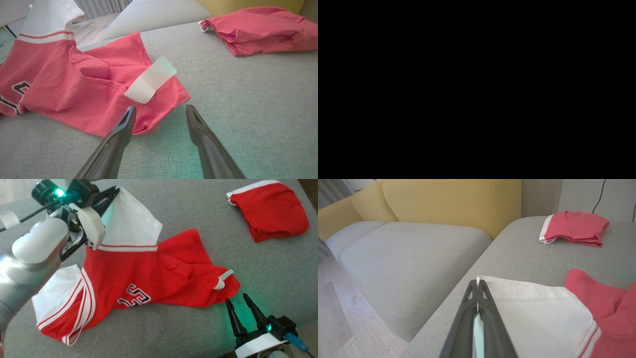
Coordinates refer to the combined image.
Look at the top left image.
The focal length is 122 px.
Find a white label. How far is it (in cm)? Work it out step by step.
Location: (149, 82)
Endpoints: (133, 99), (169, 62)
Apparent size = sqrt((169 - 133)^2 + (99 - 62)^2) = 52 px
Real size: about 5.8 cm
Distance from the camera = focal length * real size / apparent size = 122 * 5.8 / 52 = 13.6 cm
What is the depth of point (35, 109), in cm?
17.2
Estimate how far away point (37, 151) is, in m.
0.148
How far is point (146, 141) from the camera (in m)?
0.134
